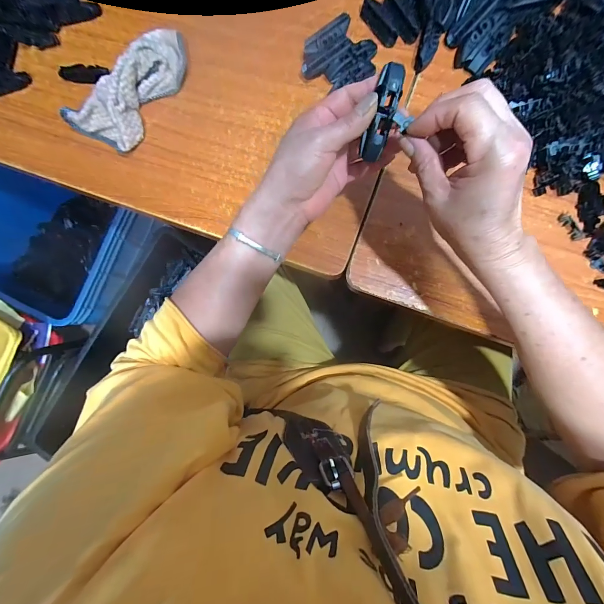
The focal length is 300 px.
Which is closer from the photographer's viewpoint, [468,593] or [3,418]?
[468,593]

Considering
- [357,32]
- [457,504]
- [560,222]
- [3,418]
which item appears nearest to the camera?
[457,504]

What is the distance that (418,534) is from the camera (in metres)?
0.205

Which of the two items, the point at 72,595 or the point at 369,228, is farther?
the point at 369,228

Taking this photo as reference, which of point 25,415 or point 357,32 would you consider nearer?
point 357,32

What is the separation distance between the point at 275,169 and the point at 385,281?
0.612 ft

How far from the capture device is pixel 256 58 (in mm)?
426

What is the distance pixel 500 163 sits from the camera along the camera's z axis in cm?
19.9

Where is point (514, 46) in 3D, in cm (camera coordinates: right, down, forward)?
(25.6, -30.6, 36.6)

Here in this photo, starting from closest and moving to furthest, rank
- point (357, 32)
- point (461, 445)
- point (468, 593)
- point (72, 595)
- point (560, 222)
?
point (72, 595) < point (468, 593) < point (461, 445) < point (560, 222) < point (357, 32)

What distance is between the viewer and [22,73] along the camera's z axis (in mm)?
466

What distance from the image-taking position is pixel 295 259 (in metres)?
0.378

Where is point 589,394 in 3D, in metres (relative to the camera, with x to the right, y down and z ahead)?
(0.220, 0.071, 0.234)

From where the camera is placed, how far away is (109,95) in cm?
40.0

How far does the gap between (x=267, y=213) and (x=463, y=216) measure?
16.1 cm

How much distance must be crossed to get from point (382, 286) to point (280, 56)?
0.348 metres

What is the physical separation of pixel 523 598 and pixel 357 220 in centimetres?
34.2

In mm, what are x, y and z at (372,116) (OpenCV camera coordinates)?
(60, -156, 258)

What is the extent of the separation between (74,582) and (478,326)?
1.254 feet

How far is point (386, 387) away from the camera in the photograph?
1.283ft

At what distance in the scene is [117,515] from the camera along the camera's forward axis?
0.143 metres

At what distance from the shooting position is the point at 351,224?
1.238 ft
